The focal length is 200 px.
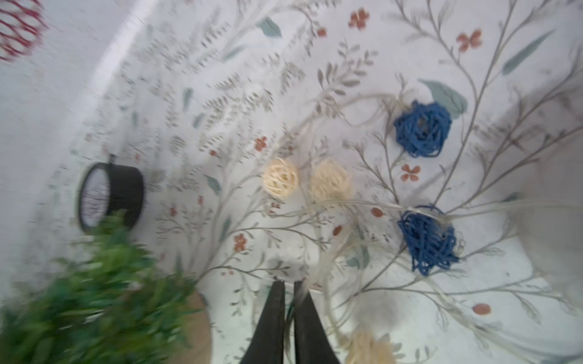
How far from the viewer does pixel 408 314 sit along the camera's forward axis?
0.131 meters

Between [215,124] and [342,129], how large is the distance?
143 millimetres

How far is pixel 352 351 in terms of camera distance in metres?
0.139

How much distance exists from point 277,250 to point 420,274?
10.4cm

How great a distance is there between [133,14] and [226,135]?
0.345m

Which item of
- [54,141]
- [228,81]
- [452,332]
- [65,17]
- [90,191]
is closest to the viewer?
[452,332]

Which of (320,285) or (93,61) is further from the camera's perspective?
(93,61)

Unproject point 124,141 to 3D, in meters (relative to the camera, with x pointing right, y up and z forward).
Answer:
(-0.256, 0.053, 0.317)

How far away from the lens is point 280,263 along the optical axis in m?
0.173

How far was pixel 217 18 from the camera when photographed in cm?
25.1

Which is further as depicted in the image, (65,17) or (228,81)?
(65,17)

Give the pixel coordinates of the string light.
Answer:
(426, 239)

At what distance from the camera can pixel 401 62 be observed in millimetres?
149

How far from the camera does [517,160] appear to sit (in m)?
0.114

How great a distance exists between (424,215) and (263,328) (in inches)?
4.62

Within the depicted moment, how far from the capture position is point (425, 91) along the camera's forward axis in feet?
0.459

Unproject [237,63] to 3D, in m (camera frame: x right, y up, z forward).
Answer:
(-0.057, 0.118, 0.225)

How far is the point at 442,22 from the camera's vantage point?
140 mm
